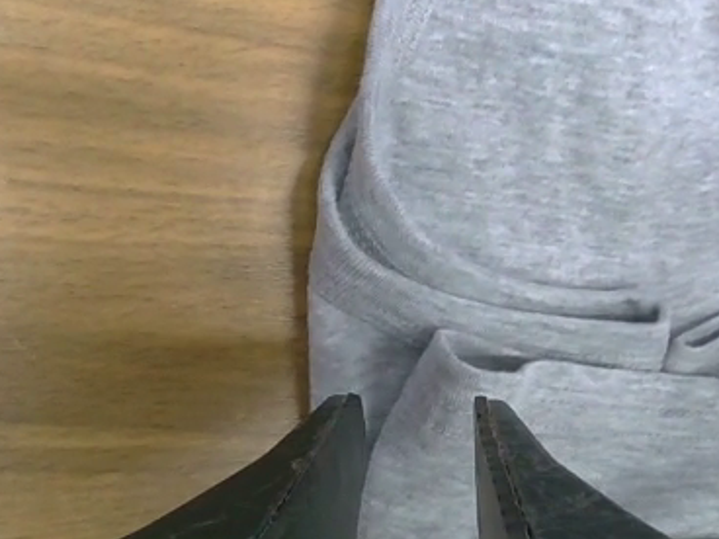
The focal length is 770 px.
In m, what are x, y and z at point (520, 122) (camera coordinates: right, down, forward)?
(0.038, -0.034, 0.179)

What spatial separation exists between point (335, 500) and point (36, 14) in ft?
0.341

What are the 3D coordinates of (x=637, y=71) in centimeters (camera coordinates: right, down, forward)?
(7.0, -5.0, 18.9)

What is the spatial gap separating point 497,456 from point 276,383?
0.255 ft

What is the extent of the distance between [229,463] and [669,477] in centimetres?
11.4

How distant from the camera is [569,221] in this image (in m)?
0.188

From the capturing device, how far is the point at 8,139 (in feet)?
0.491

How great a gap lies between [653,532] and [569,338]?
109 mm

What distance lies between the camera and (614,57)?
0.185m

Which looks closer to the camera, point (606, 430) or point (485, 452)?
point (485, 452)

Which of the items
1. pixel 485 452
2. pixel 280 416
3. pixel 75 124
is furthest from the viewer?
pixel 280 416

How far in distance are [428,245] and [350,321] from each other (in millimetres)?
24

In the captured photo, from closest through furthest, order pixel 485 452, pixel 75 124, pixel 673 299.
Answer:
pixel 485 452, pixel 75 124, pixel 673 299

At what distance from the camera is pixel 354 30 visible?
0.168 meters

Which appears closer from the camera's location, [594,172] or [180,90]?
[180,90]

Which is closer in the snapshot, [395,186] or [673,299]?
[395,186]

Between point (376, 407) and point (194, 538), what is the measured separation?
0.094 m

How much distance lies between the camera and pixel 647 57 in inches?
7.45

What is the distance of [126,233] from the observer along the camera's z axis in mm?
158

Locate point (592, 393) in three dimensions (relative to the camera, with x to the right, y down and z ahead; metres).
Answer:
(0.058, 0.031, 0.184)

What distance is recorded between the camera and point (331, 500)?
0.107m

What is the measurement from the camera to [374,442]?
6.76 inches

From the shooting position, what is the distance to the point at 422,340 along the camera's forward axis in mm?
173
